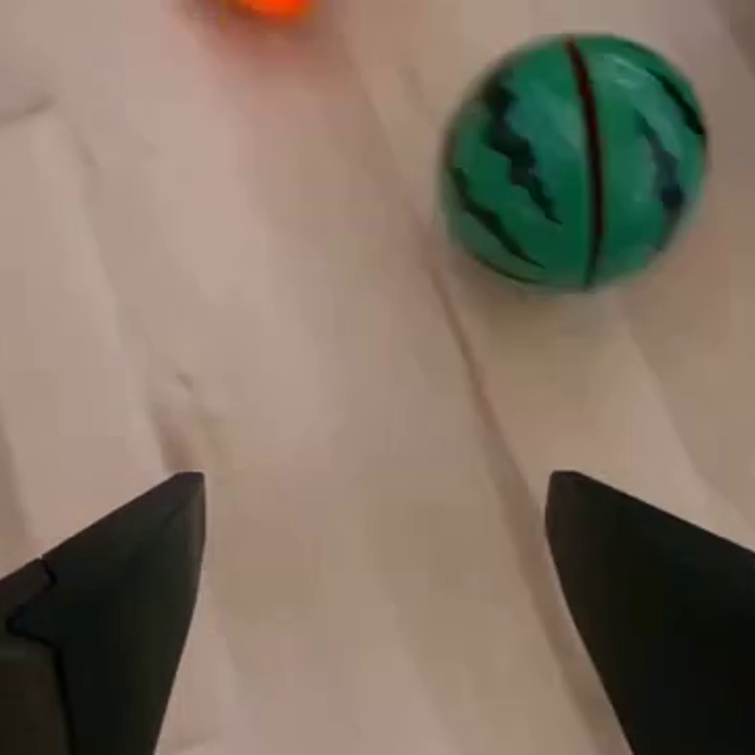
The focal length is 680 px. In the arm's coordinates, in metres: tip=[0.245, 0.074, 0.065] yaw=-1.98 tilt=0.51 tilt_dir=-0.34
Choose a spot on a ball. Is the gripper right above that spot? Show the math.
Ball: at (575, 156)
Where the gripper would land: (373, 491)
Error right in the picture ≈ 0.041 m
Error up in the picture ≈ 0.068 m
Picture right, in the arm's axes = (cos(yaw), sin(yaw)) = (cos(-1.98), sin(-1.98)) = (-0.398, -0.917)
Picture up, in the arm's axes = (-sin(yaw), cos(yaw)) = (0.917, -0.398)
Move = error right × picture right + error up × picture up = 0.041 × (-0.398, -0.917) + 0.068 × (0.917, -0.398) = (0.046, -0.065) m
New position = tip + move = (0.245, 0.074) + (0.046, -0.065) = (0.291, 0.009) m
Length of the move = √(0.046² + (-0.065)²) = 0.080 m
Lined up (within 0.02 m)? 0.080 ≥ 0.02, so no
